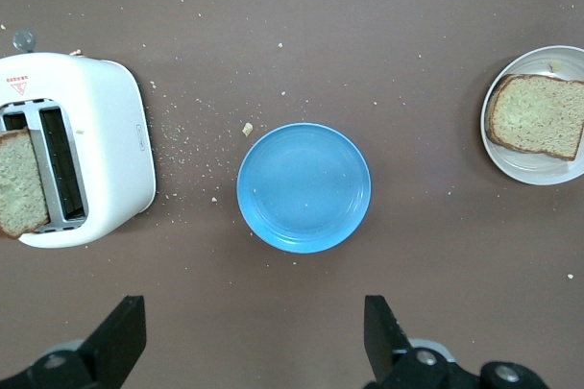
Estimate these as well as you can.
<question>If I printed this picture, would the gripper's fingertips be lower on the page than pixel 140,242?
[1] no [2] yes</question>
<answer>[2]</answer>
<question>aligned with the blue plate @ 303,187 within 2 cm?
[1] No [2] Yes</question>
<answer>[1]</answer>
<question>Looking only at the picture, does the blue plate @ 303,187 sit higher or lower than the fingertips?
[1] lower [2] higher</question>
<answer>[2]</answer>
